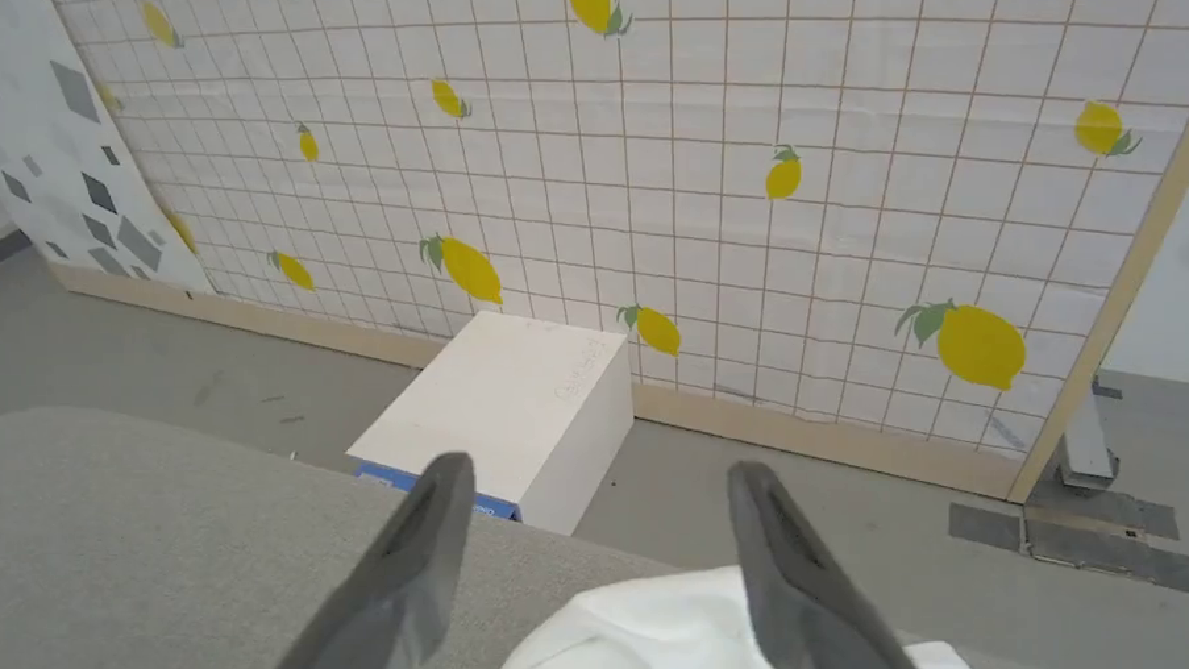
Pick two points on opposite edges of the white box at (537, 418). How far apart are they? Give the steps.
Real span: about 27.1 cm
Edge pixels: (413, 383), (620, 442)
Apparent span = sqrt((620 - 413)^2 + (442 - 383)^2) = 215 px
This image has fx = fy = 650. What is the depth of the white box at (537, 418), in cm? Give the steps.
Distance = focal length * real span / apparent span = 650 * 27.1 / 215 = 81.9 cm
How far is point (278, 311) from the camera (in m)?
1.115
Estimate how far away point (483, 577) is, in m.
0.309
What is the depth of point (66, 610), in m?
0.314
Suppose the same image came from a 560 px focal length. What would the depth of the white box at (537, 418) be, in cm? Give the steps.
Distance = focal length * real span / apparent span = 560 * 27.1 / 215 = 70.6 cm
